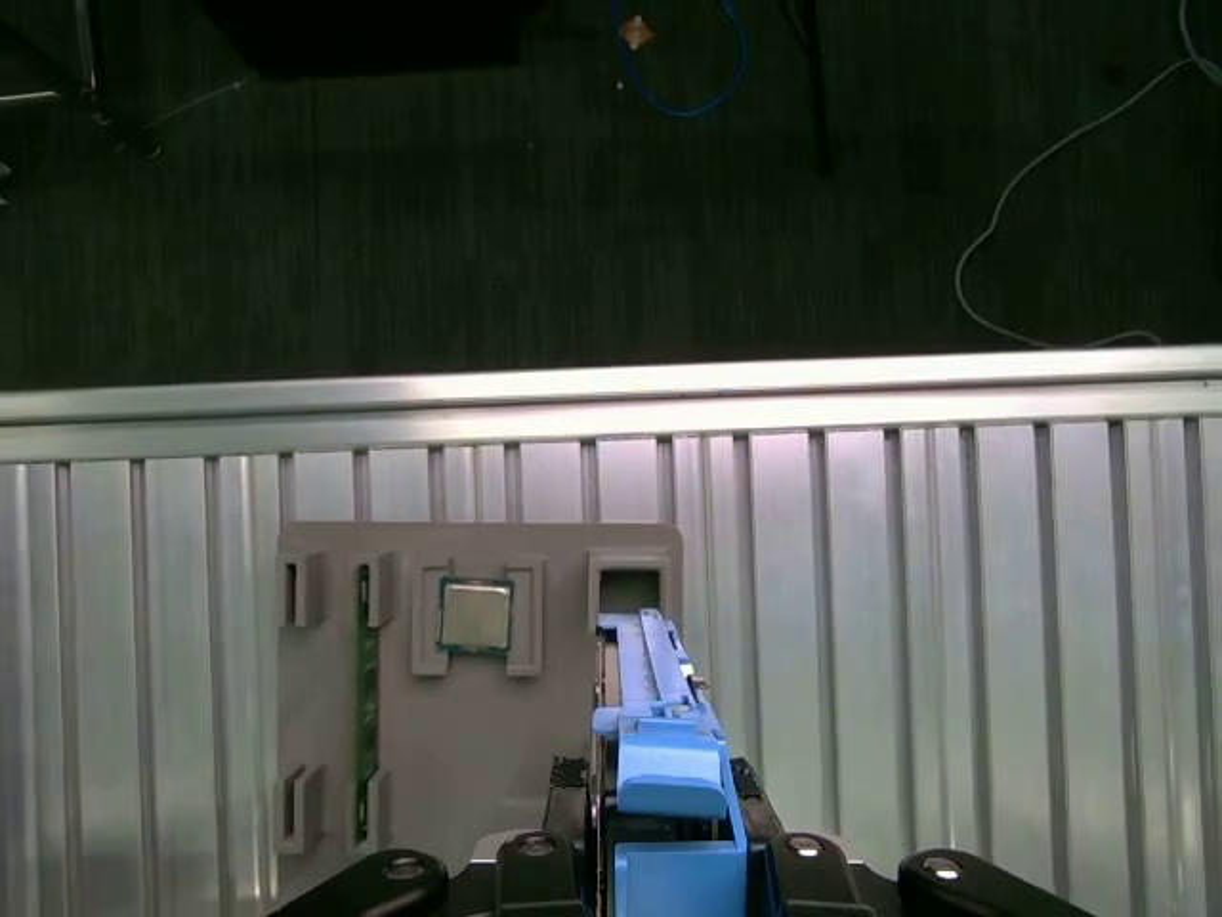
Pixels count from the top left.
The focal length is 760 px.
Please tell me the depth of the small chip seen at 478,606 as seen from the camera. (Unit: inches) Approx. 14.7 inches
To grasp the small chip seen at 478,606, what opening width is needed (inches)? Approx. 1.3 inches
